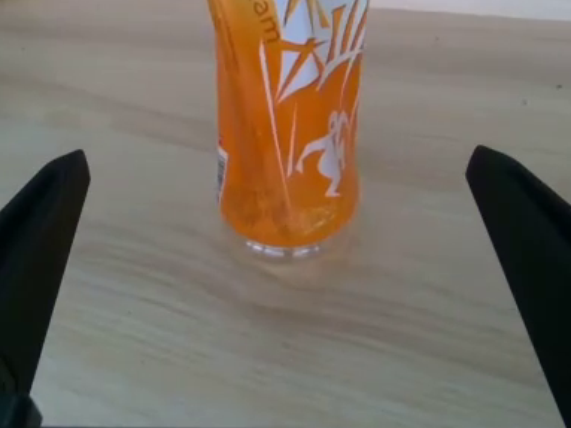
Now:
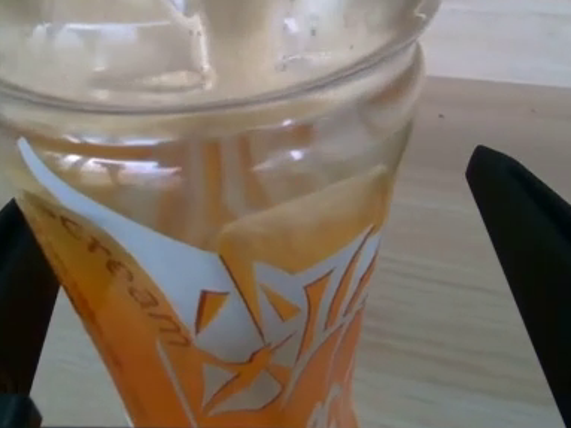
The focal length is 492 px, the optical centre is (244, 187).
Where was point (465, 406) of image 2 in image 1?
[434, 200]
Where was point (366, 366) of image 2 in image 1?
[366, 181]
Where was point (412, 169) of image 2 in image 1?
[410, 72]
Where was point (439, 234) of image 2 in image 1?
[426, 112]
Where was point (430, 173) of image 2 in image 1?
[424, 75]
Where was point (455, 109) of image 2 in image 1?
[449, 34]
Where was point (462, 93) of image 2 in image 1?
[457, 23]
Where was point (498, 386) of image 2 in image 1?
[458, 191]
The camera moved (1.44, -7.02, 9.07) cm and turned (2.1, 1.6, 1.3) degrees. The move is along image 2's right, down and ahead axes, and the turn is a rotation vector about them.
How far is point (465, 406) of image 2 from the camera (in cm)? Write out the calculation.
Match in image 1: (434, 200)
Lens distortion: small
With the camera's turn undone = (434, 200) rotated by (-2.1, -1.6, -1.3) degrees = (419, 214)
Parallax in y = 214 − 406 = -192 px
Pixels from centre = 214 − 187 = 27 px
Depth = (focal length × move down − pixels from centre × move ahead) / parallax = (492 × (-7.02) − 27 × 9.07) / (-192) = (-3453.84 − 244.89) / (-192) = -3698.73 / (-192) = 19.3 cm
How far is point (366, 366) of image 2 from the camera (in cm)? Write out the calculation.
Match in image 1: (366, 181)
Lens distortion: small
With the camera's turn undone = (366, 181) rotated by (-2.1, -1.6, -1.3) degrees = (352, 196)
Parallax in y = 196 − 366 = -170 px
Pixels from centre = 196 − 187 = 9 px
Depth = (focal length × move down − pixels from centre × move ahead) / parallax = (492 × (-7.02) − 9 × 9.07) / (-170) = (-3453.84 − 81.63) / (-170) = -3535.47 / (-170) = 20.8 cm
